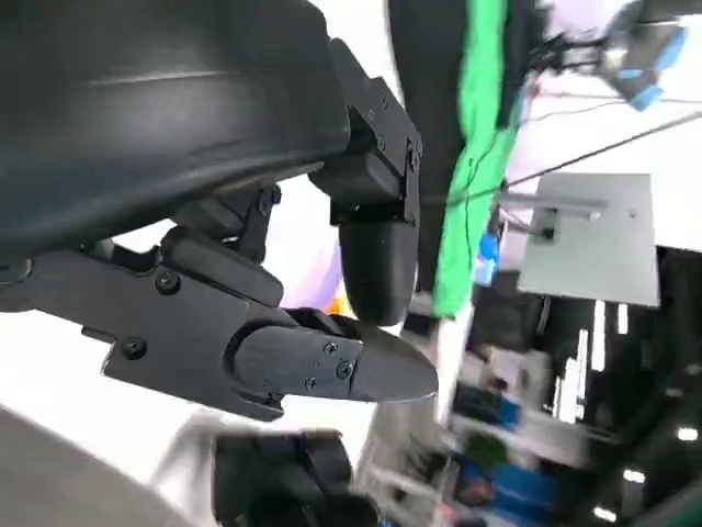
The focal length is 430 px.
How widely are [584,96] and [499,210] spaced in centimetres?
58.7

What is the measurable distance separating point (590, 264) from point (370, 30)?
0.940 m

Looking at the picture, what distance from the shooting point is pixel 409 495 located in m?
3.126

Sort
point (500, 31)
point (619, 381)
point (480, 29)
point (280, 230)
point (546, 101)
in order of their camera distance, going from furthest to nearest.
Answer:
point (619, 381) → point (546, 101) → point (500, 31) → point (480, 29) → point (280, 230)

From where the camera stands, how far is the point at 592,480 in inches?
152.80

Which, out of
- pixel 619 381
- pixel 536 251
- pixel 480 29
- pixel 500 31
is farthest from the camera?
pixel 619 381

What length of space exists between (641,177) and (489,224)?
46.9cm

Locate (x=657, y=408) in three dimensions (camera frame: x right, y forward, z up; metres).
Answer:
(2.317, 3.289, -1.112)

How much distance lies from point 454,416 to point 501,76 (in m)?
3.638

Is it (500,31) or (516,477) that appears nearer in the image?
(500,31)

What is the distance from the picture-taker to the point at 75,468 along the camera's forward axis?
899 millimetres

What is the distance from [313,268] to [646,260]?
41.28 inches

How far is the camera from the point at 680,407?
9.801 ft

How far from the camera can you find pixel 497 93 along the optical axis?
2.734ft

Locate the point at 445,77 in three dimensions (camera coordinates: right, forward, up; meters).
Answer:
(0.122, 0.590, 0.258)

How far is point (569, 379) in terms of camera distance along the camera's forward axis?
4.056m

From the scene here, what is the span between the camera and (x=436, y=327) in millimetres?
1122

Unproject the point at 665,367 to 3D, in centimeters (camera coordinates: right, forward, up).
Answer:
(235.6, 326.2, -78.2)

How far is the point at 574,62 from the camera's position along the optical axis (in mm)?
898

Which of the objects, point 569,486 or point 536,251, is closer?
point 536,251

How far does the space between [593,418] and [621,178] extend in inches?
135.95

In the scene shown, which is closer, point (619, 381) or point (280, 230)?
point (280, 230)

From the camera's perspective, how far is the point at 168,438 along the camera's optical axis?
0.284 m
